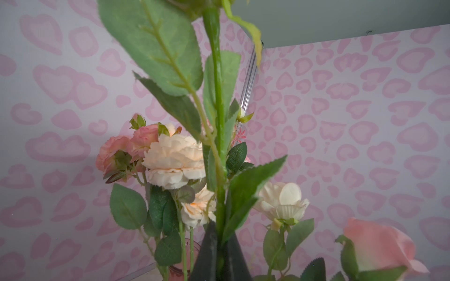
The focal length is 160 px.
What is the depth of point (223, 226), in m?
0.079
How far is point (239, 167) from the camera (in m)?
0.249
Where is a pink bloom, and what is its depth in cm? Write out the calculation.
Pixel: (385, 248)
Edge pixels: (382, 268), (391, 227)
Size in the image = sqrt((391 - 382)^2 + (268 - 227)^2) = 42 px
Real size: about 3.5 cm
Depth = focal length * real size / size in the image = 160 * 3.5 / 42 = 13.3 cm
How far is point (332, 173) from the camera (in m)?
0.548
